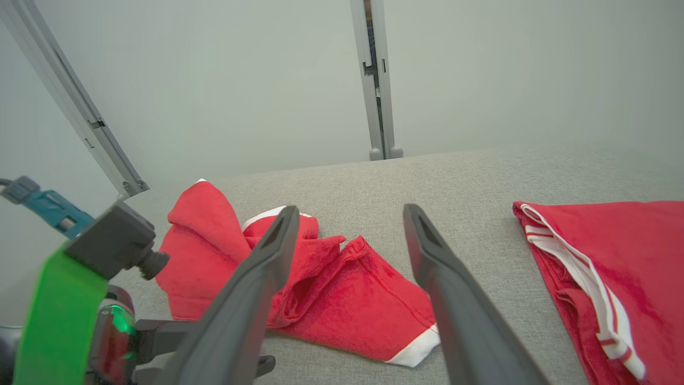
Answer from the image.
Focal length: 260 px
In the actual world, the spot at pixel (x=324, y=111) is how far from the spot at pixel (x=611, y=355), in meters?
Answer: 0.804
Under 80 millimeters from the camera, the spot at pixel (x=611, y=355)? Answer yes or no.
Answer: no
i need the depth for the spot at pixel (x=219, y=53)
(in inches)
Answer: 31.1
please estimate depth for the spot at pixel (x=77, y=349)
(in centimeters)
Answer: 10.1
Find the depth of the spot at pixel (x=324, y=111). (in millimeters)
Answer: 841
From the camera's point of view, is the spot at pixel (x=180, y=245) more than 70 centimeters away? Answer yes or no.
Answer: no
